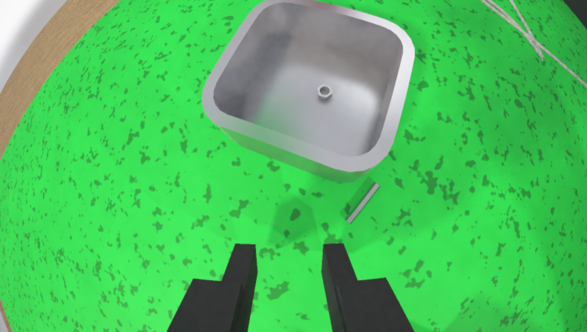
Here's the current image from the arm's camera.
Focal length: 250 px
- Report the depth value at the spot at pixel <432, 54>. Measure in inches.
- Looking through the camera, the spot at pixel <432, 54> is about 7 in away.
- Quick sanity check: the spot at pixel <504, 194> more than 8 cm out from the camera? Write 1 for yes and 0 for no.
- 1
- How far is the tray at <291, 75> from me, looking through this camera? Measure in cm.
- In this image, the depth of the tray at <291, 75> is roughly 17 cm.
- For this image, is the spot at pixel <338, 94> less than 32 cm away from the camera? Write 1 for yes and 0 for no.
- 1
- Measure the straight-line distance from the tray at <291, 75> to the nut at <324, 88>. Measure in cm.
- Taking depth into account, the tray at <291, 75> and the nut at <324, 88> are 3 cm apart.
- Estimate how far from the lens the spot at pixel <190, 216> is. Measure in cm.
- The spot at pixel <190, 216> sits 16 cm from the camera.
